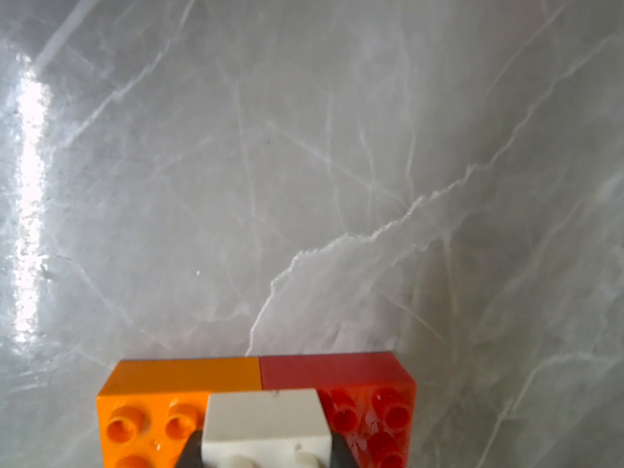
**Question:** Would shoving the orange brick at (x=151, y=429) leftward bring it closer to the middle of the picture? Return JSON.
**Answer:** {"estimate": "no"}

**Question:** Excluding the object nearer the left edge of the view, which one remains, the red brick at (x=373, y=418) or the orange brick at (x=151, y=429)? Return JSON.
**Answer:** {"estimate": "the red brick"}

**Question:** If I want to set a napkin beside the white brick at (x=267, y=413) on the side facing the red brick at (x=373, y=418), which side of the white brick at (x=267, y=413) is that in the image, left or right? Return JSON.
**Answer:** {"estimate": "right"}

